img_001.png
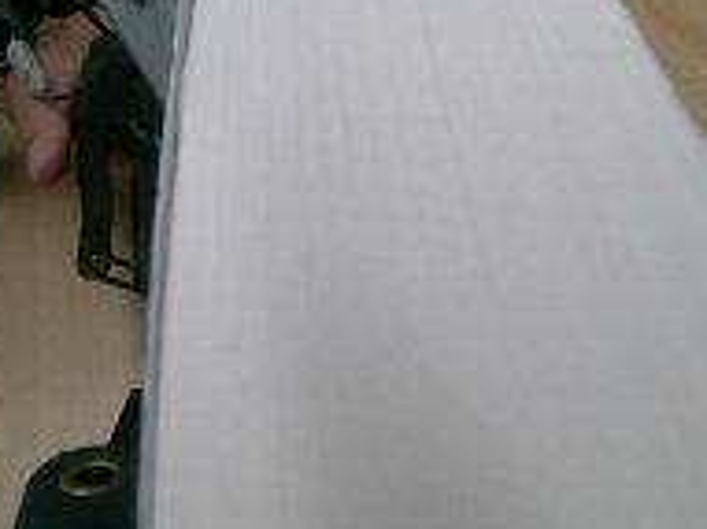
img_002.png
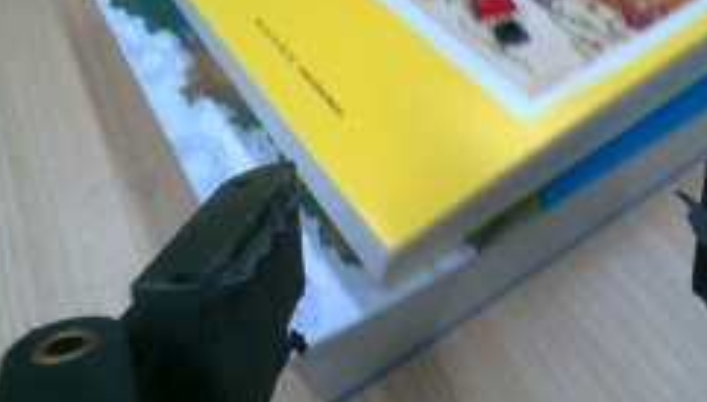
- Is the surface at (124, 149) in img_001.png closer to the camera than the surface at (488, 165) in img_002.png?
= No
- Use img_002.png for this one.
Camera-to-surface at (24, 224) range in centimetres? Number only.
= 20.0
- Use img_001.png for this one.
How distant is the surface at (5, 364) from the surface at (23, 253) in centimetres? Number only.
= 6.4
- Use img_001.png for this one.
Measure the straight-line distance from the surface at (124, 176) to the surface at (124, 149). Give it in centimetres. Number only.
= 1.0
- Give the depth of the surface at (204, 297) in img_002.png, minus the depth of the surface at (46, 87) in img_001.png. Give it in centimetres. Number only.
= -22.3
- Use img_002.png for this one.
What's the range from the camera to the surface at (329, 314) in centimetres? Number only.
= 13.4
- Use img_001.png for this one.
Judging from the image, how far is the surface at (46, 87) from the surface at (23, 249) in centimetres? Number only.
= 10.6
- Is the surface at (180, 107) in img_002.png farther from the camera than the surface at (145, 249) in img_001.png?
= No
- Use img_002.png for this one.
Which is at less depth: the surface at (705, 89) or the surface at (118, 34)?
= surface at (705, 89)
